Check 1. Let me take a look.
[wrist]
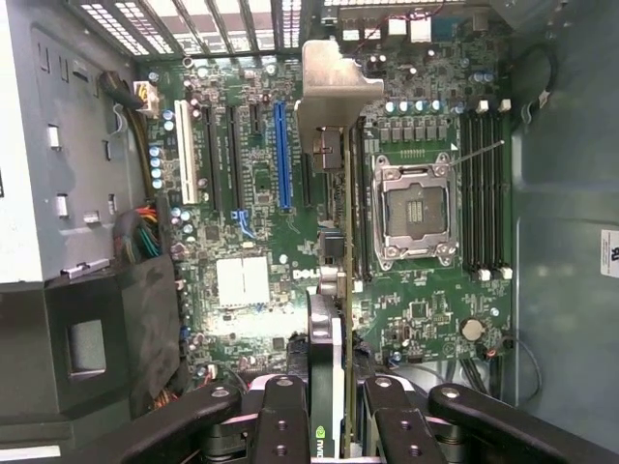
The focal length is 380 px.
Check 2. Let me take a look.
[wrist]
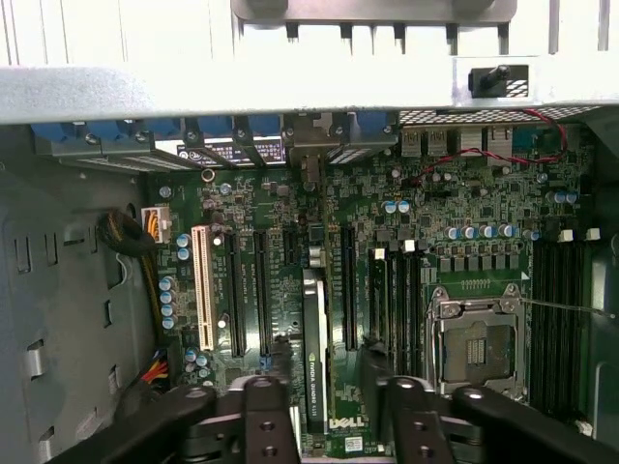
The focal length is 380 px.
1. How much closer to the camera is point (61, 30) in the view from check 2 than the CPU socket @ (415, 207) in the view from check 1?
72 millimeters
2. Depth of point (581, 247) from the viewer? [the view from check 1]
267 millimeters
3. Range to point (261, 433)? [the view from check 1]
79 millimeters
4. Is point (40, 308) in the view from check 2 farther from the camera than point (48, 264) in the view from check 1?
no
